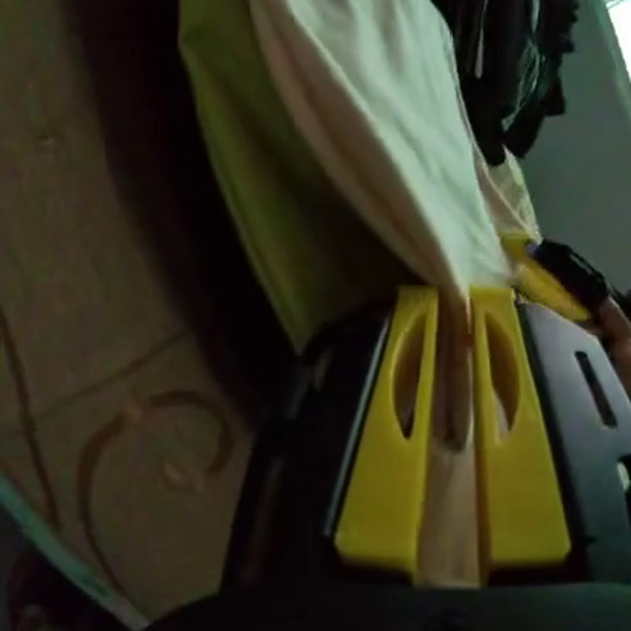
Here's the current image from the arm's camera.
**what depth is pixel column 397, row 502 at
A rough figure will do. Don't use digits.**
Seven centimetres

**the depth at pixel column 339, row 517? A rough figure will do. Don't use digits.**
Seven centimetres

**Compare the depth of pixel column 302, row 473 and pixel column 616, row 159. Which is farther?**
Pixel column 616, row 159

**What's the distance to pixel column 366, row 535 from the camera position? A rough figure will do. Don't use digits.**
Seven centimetres

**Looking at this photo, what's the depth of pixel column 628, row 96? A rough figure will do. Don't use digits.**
Two hundred eleven centimetres

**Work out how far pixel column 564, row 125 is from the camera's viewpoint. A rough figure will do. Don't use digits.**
Two hundred thirty-eight centimetres

